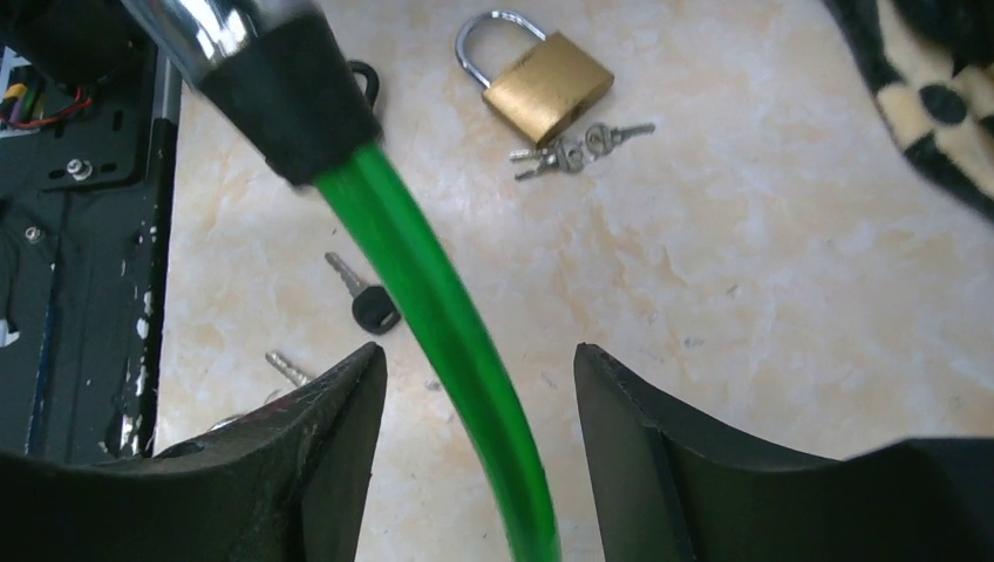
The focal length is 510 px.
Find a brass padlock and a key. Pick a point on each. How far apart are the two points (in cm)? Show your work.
Brass padlock: pixel (553, 82), depth ≈ 30.5 cm
Key: pixel (374, 309), depth ≈ 29.1 cm
Gap in the image plane ≈ 17.2 cm
Depth gap = 30.5 - 29.1 = 1.4 cm
Distance = √(gap in the image plane² + depth gap²) = √(17.2² + 1.4²) = 17.3 cm
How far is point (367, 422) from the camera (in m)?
0.124
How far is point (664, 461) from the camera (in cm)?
7.7
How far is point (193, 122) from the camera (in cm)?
34.2
